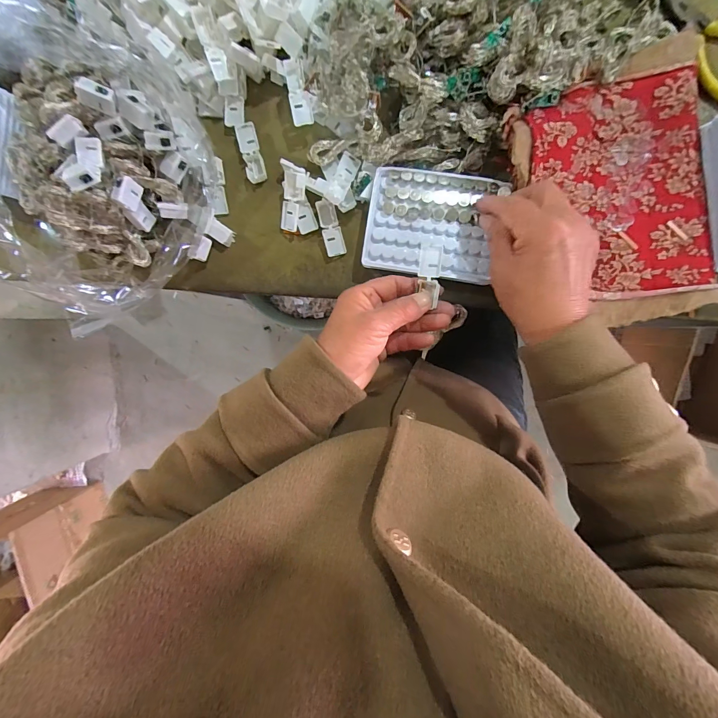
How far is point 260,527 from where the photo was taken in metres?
0.20

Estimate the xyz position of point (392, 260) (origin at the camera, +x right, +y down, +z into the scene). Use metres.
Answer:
(0.033, -0.097, 0.334)

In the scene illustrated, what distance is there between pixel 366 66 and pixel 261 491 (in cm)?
37.8

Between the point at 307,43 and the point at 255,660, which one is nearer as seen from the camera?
the point at 255,660

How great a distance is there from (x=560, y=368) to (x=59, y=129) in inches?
18.03

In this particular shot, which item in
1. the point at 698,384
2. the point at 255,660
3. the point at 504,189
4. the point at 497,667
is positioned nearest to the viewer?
the point at 497,667

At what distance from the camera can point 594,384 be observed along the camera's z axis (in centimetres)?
24.3

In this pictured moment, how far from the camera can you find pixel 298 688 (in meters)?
0.13

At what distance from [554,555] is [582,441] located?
0.12m

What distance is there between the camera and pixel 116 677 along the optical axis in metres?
0.14

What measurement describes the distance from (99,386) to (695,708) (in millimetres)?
1325

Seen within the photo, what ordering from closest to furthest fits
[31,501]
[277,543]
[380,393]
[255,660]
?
[255,660] → [277,543] → [380,393] → [31,501]

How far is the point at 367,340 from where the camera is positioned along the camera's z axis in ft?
0.89

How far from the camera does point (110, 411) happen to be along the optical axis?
110.2 centimetres

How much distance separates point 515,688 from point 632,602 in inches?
3.32

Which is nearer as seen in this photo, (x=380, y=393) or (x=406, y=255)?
(x=406, y=255)

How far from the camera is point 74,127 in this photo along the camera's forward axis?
0.30 m

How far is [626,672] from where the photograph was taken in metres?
0.14

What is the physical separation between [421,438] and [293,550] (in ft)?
0.36

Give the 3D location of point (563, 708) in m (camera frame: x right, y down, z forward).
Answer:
(0.064, 0.108, 0.105)

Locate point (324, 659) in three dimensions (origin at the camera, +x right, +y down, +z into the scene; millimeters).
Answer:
(-14, 120, 136)

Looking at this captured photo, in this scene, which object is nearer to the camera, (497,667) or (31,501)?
(497,667)

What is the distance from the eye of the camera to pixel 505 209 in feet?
0.88
